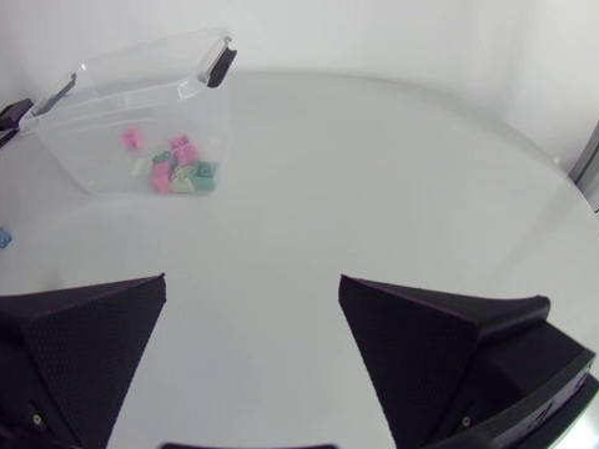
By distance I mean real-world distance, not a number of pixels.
[request] What's the length of the vector from the point at x=236, y=349 to the point at x=367, y=64?
[reply] It's about 23.4 inches.
[request] The point at x=398, y=268 vs the point at x=426, y=30: is the first one nearer the camera?
[reply] Yes
[request] which is nearer, the point at x=190, y=317 or the point at x=292, y=172
[reply] Looks like the point at x=190, y=317.
[request] Camera distance of the point at x=236, y=349?
[reply] Looks like 10.0 inches.
